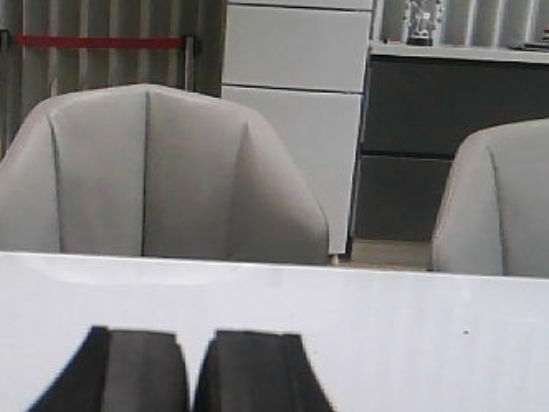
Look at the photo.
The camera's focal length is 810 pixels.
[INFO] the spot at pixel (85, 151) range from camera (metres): 1.163
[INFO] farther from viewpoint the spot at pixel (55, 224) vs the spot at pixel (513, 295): spot at pixel (55, 224)
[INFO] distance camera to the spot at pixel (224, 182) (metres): 1.191
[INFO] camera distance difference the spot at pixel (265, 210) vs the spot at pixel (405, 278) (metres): 0.224
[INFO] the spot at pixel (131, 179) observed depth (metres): 1.197
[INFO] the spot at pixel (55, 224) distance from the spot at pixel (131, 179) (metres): 0.137
